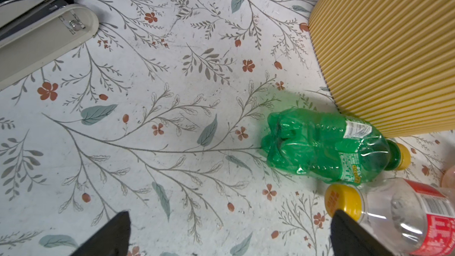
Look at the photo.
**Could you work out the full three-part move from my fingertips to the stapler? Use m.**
0.168 to the left, 0.068 up, 0.130 forward

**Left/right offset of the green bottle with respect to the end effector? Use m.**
0.103 to the right

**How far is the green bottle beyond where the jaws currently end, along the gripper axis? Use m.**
0.099

